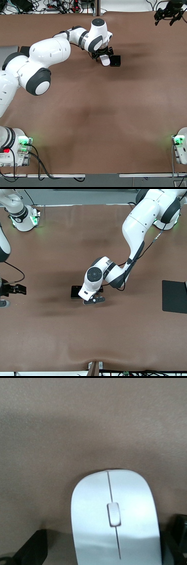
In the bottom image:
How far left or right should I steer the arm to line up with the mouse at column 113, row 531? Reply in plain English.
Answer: Roughly 1.0cm to the right.
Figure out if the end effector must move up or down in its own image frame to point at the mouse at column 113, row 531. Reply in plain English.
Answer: Up, in its own frame.
